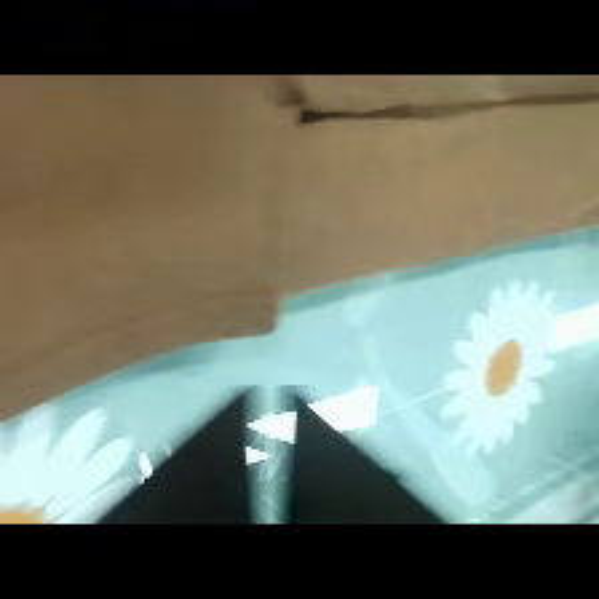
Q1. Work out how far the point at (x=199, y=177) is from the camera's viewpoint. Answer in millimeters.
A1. About 253mm from the camera.

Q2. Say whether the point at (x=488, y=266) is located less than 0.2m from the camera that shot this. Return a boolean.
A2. False

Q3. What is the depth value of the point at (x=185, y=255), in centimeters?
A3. It's 25.9cm away.

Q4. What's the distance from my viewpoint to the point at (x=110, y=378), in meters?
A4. Approximately 0.252m.

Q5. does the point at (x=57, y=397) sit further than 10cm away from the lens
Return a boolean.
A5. True

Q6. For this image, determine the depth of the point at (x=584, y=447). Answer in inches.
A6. The depth is 20.5in.

